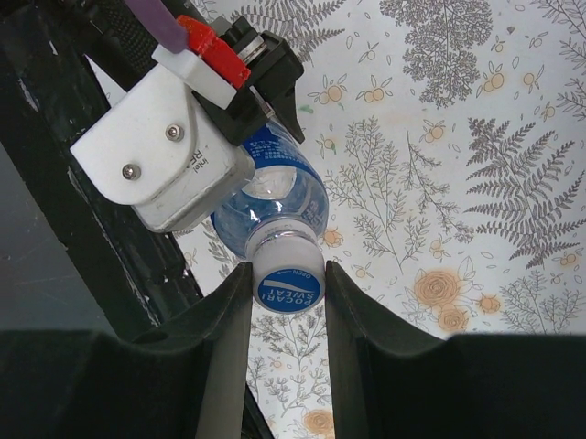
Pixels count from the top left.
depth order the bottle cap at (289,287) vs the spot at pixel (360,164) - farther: spot at pixel (360,164)
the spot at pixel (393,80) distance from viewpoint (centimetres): 29.9
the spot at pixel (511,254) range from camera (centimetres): 33.9
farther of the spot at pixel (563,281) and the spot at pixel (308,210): spot at pixel (563,281)
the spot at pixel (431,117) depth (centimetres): 30.6
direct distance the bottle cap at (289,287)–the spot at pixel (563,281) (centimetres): 33.8
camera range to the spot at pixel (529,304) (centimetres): 35.4
